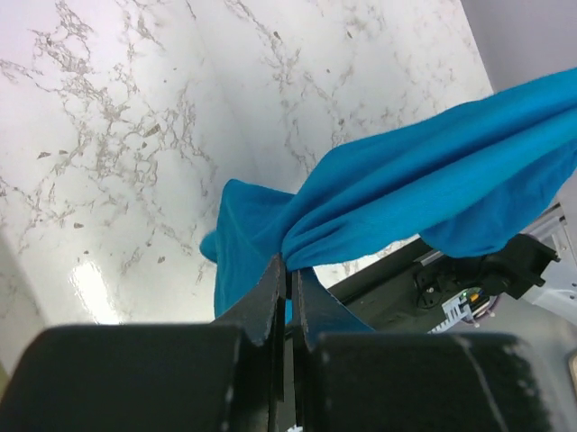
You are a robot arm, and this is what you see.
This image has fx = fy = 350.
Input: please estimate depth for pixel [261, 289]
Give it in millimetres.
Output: 104
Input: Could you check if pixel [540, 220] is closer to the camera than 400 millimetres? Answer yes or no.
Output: no
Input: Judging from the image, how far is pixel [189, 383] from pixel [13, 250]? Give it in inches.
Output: 18.9
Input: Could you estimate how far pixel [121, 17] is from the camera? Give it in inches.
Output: 17.9
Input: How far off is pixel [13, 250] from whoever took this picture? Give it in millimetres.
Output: 397
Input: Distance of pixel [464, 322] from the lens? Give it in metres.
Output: 0.623
